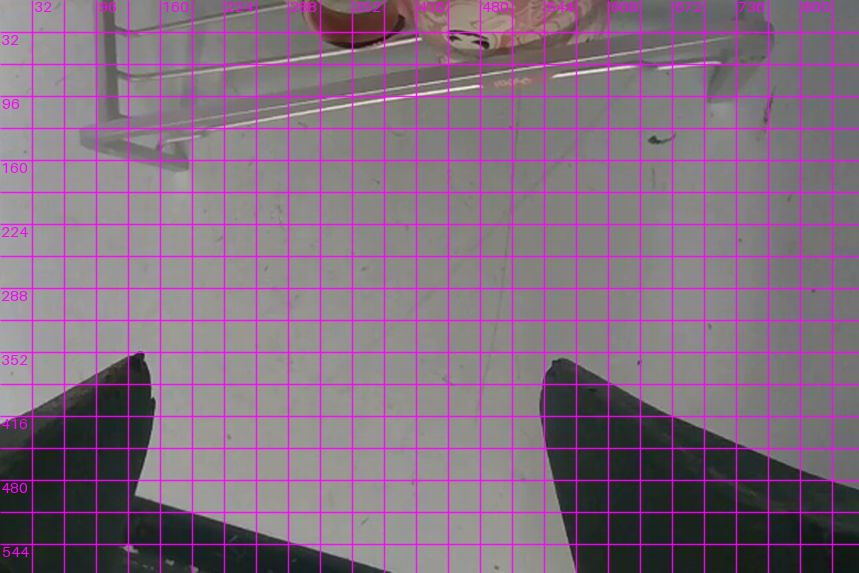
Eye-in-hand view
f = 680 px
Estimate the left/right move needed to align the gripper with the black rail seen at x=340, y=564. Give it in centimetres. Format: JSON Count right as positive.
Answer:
{"right_cm": -0.5}
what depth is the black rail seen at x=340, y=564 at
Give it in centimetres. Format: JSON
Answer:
{"estimate_cm": 39.8}
